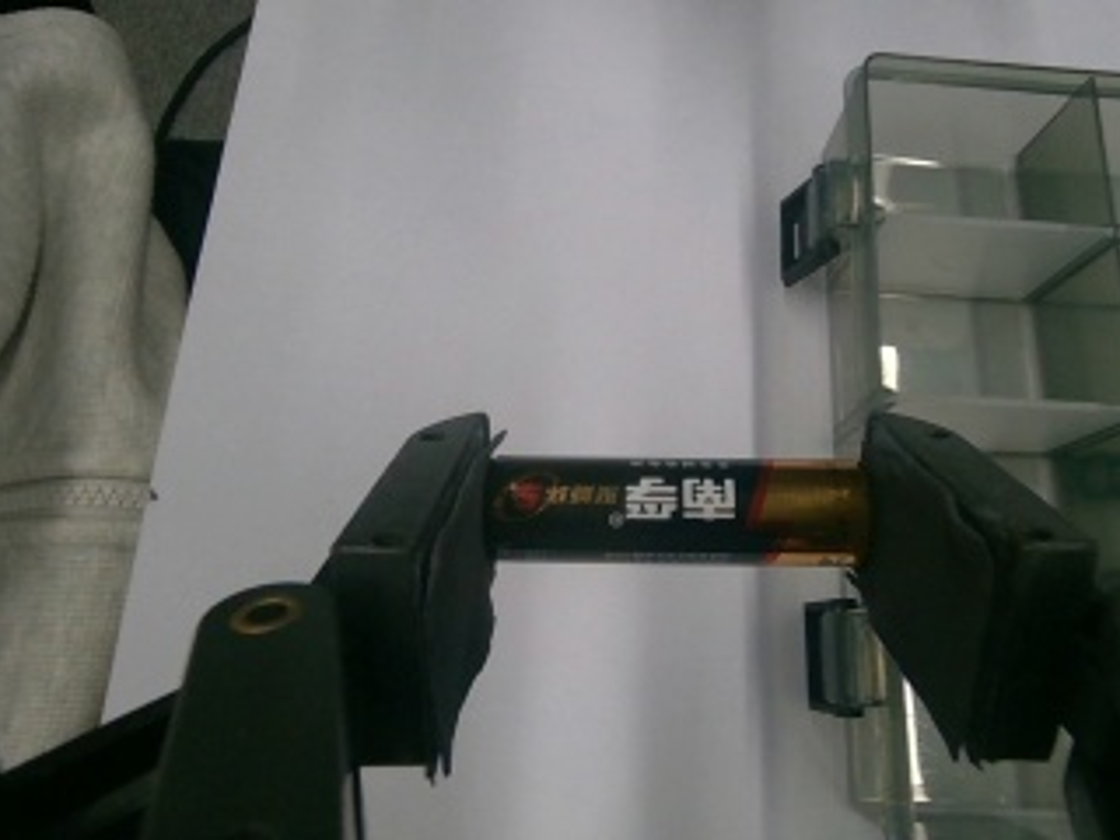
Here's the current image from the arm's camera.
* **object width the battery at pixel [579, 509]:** 1.1 cm
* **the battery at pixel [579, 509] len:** 4.2 cm
